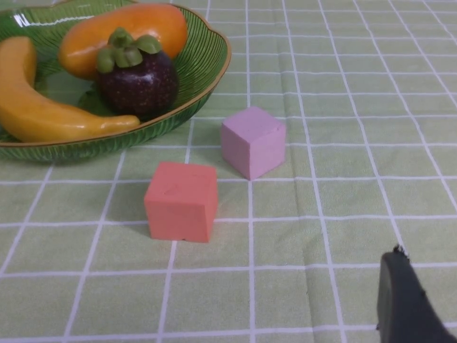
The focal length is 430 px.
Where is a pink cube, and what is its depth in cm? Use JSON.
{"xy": [253, 141], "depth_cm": 30.2}
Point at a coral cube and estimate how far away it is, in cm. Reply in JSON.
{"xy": [181, 201], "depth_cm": 25.5}
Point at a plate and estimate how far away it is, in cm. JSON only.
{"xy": [199, 71], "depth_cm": 42.2}
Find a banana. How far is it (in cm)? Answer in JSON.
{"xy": [28, 105], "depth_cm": 32.2}
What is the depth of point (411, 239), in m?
0.288
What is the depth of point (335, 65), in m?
0.468
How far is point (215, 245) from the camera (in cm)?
27.8
